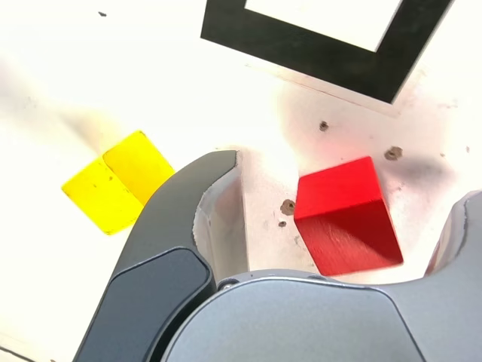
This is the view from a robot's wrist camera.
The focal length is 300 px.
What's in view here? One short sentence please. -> A red block, a yellow block, part of a black frame-like shape and grey gripper fingers over a marked white surface.
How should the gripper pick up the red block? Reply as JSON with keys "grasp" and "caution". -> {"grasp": "align the fingers with two opposite side faces, then close evenly", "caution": "avoid catching a corner, which could twist the block"}
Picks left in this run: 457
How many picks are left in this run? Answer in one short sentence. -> There are 457 picks left in this run.
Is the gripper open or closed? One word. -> Open
Is the breadth of the red cube at (347, 217) smaller than 5 cm? True or false? -> true
